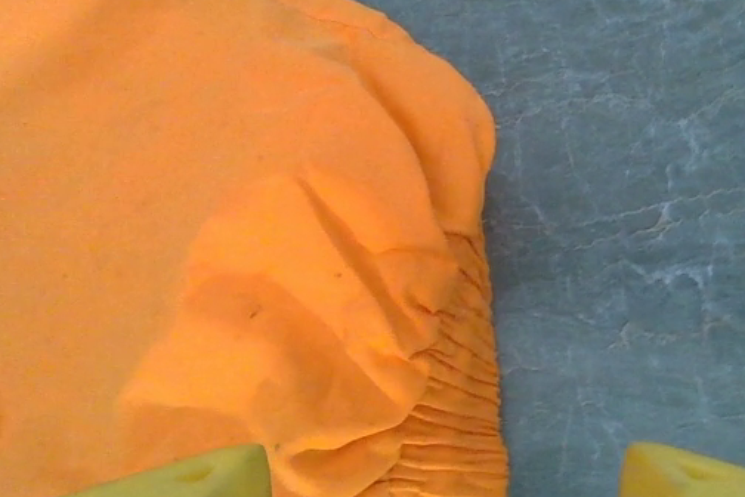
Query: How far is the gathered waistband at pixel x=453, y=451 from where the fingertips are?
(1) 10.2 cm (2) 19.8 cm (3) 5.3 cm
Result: 1
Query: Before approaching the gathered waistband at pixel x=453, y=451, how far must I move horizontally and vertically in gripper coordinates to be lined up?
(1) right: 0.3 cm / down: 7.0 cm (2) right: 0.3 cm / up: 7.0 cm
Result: 1
